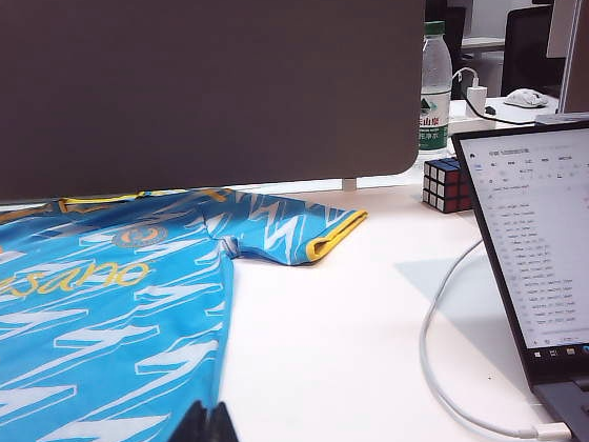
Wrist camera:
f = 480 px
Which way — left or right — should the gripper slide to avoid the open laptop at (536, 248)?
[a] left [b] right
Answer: a
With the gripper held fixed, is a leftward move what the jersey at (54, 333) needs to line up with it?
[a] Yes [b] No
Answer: b
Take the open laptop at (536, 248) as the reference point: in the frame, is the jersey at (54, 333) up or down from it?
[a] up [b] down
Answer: b
